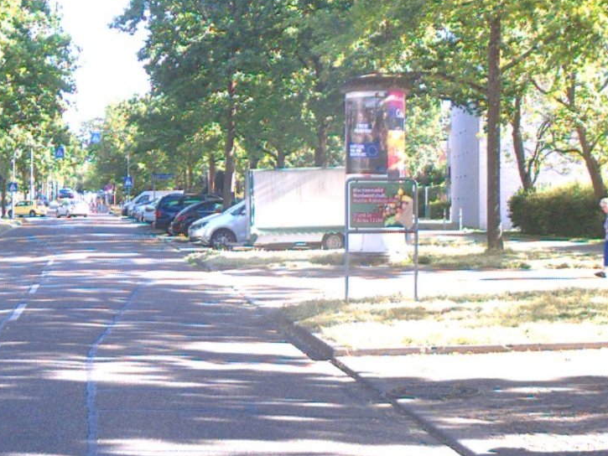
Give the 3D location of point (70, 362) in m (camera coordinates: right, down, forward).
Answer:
(-2.26, 1.25, 13.03)

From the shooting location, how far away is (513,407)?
35.1ft

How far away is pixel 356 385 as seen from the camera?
1207 centimetres

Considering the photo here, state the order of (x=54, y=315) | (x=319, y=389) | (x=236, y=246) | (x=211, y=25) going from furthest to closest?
(x=211, y=25), (x=236, y=246), (x=54, y=315), (x=319, y=389)

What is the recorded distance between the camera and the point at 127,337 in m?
15.2

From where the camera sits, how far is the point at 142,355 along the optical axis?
44.6 ft

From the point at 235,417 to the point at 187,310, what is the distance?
9.43 m

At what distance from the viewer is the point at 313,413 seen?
10342 mm

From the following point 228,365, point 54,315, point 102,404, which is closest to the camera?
point 102,404

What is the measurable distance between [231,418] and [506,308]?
7.78 metres

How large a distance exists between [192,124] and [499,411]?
54.2 meters

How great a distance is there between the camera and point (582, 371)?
12.7m

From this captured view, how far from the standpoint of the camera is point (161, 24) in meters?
45.8

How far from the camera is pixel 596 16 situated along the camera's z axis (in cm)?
2944

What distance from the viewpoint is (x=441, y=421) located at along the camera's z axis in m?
10.1

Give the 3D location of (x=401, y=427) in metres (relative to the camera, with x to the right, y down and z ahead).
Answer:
(0.69, 1.37, 9.96)

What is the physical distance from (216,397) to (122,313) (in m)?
7.68

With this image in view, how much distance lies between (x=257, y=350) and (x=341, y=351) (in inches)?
35.0

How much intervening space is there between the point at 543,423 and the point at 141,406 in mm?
2980

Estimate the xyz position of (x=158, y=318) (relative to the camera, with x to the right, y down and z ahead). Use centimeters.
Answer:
(-195, 116, 1815)

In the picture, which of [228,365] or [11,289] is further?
[11,289]

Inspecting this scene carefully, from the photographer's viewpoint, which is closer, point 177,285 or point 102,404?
point 102,404

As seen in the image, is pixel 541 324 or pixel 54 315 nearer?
pixel 541 324
